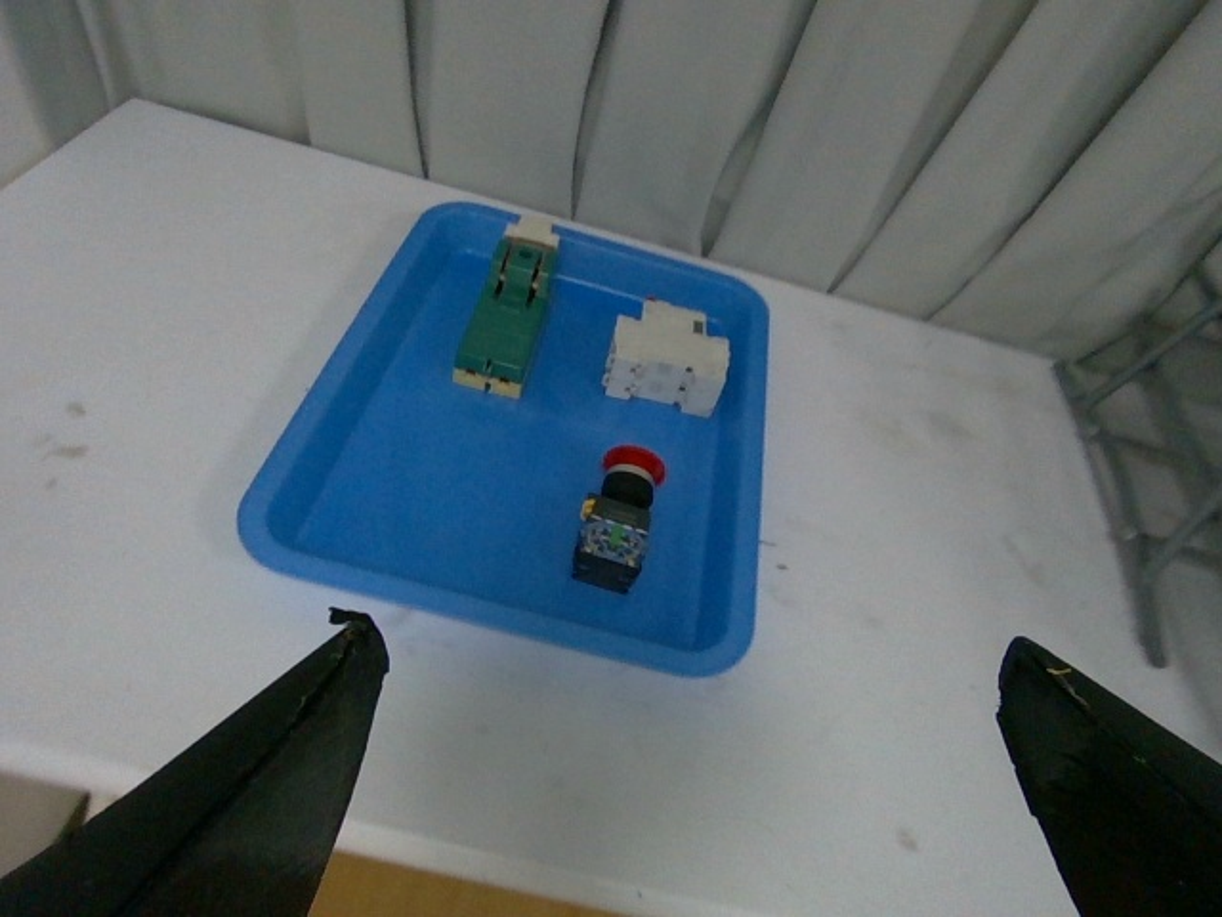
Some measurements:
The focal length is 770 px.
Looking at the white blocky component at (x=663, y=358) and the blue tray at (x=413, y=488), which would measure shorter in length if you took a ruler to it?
the white blocky component

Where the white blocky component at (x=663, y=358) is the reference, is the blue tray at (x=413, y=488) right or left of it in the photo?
left

